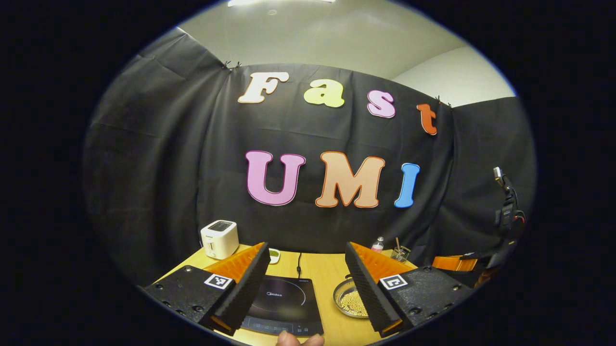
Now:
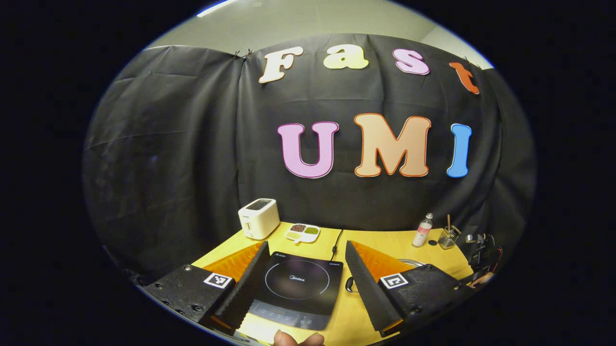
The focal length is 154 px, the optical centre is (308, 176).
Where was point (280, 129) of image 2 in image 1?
[248, 155]
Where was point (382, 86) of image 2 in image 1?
[349, 127]
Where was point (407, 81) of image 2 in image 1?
[373, 124]
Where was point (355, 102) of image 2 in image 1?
[323, 139]
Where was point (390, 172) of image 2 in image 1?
[345, 203]
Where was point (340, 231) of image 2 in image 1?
[299, 254]
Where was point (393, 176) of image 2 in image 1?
[348, 207]
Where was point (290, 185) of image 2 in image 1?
[251, 210]
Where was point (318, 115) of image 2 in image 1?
[288, 147]
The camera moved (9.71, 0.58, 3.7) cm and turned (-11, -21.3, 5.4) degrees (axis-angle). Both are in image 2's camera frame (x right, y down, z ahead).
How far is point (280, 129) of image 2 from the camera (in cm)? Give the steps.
Match in image 1: (248, 155)
Lens distortion: too large to triangulate
Depth: about 68.3 cm
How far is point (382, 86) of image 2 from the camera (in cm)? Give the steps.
Match in image 1: (349, 127)
Lens distortion: too large to triangulate
Depth: about 50.0 cm
